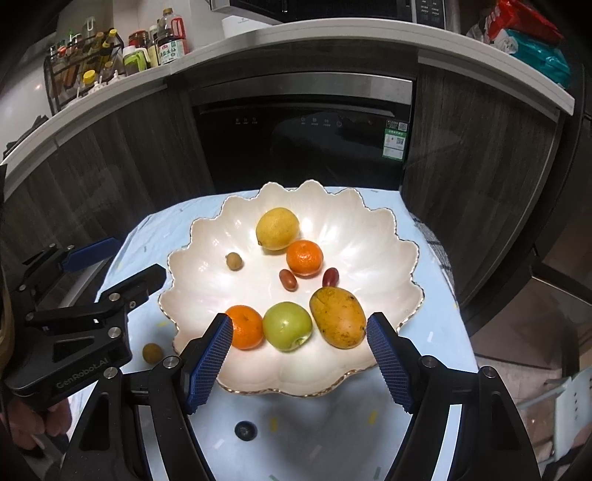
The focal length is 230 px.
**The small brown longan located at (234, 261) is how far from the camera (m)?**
0.291 meters.

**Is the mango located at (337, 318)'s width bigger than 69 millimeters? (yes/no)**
No.

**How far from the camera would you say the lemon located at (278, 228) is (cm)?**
28.3 centimeters.

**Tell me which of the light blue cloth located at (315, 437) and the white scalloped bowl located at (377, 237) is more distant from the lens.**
The white scalloped bowl.

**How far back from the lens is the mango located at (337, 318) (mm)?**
206 millimeters.

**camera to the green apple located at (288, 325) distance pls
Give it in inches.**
7.9 inches.

